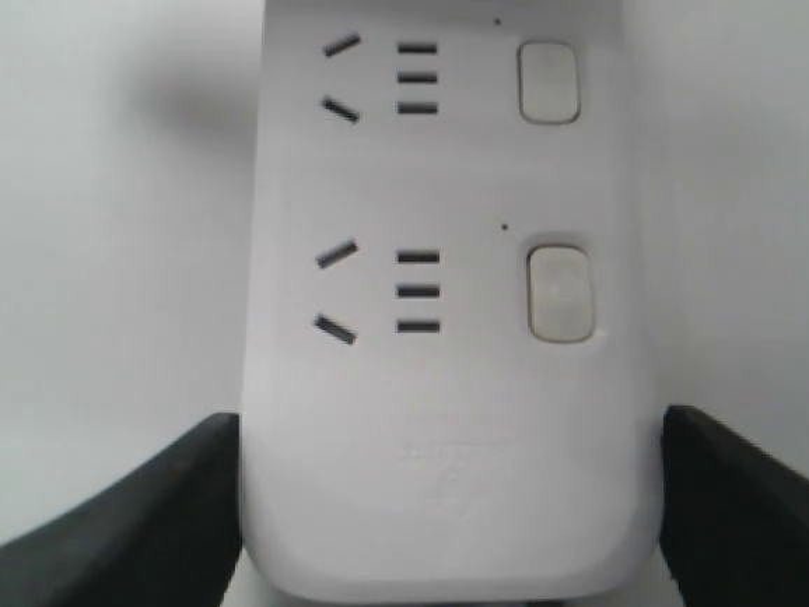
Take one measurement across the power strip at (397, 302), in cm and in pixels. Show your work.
Actual size ≈ 6.1 cm
Edge pixels: (248, 302), (634, 302)
Apparent size = 634 - 248 = 386 px
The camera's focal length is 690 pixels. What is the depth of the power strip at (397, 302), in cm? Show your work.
Distance = focal length * actual size / apparent size = 690 * 6.1 / 386 = 10.9 cm
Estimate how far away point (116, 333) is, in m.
0.141
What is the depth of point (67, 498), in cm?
13.4
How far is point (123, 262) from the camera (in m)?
0.145
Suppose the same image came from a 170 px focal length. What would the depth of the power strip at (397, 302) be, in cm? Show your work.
Distance = focal length * actual size / apparent size = 170 * 6.1 / 386 = 2.7 cm
